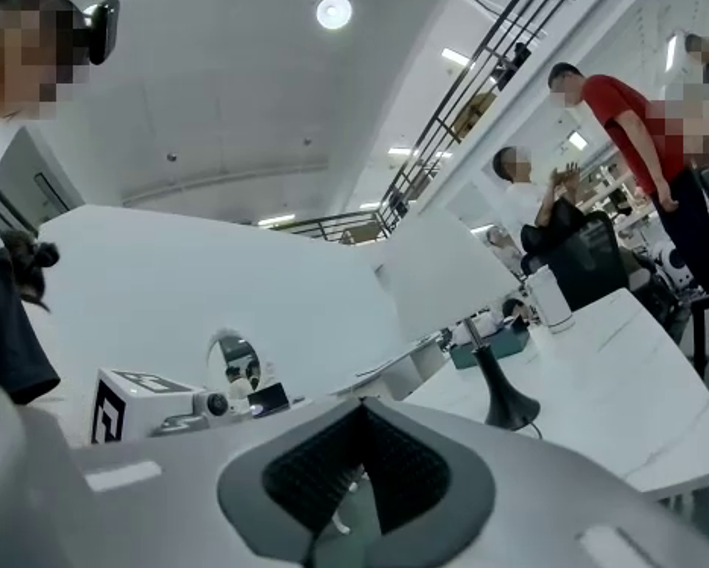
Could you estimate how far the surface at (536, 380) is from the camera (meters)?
I'd say 0.349 meters.

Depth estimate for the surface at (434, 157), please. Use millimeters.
3570 millimeters, roughly.

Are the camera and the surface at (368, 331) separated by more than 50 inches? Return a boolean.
True

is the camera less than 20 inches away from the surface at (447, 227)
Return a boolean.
True

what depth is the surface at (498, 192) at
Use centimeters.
About 261.8 centimeters from the camera.

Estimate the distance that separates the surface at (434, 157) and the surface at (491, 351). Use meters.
roughly 4.172 meters

